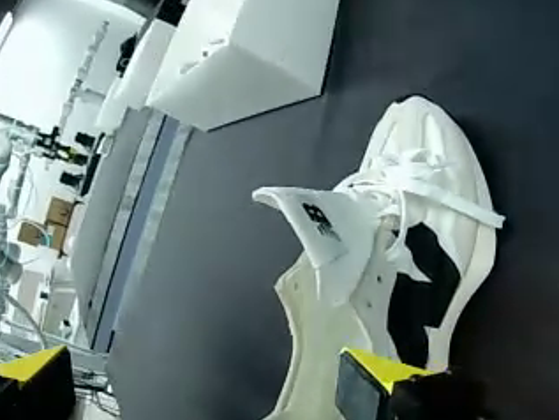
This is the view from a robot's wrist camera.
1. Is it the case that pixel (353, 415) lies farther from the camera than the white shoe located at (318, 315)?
No
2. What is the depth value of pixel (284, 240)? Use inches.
17.3 inches
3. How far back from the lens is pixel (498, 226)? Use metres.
0.226 metres
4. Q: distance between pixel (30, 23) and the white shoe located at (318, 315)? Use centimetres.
513.5 centimetres
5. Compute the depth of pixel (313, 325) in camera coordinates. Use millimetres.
234 millimetres
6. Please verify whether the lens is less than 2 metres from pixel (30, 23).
No
